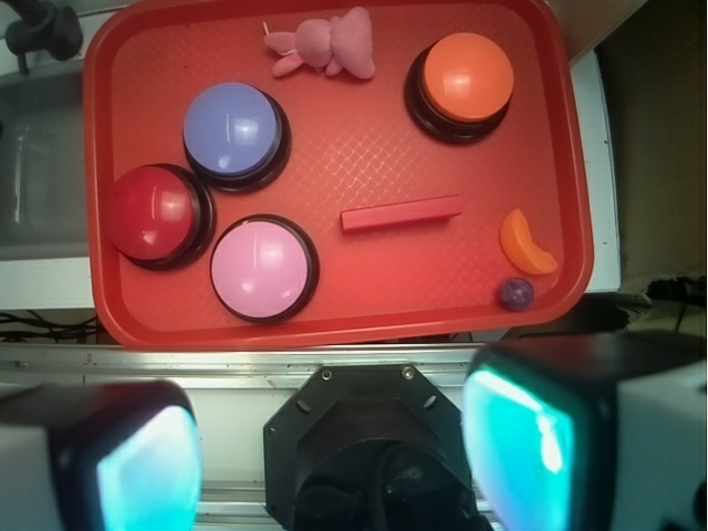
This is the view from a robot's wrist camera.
**For the log: distance between the purple ball at <517, 292> and the small red bar-shaped block at <401, 214>?**
111 mm

**what's the real distance the orange-domed button at <465, 77> to the orange crescent at <526, 245>**
138 mm

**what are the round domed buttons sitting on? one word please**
tray

**Please report the distance between the lens and the red button at <153, 214>.**
266 mm

**Depth of the orange-domed button at <465, 77> from the viewer?**
265 mm

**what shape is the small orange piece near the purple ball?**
a curved crescent

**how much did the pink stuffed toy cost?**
i can't tell its price from a photo.

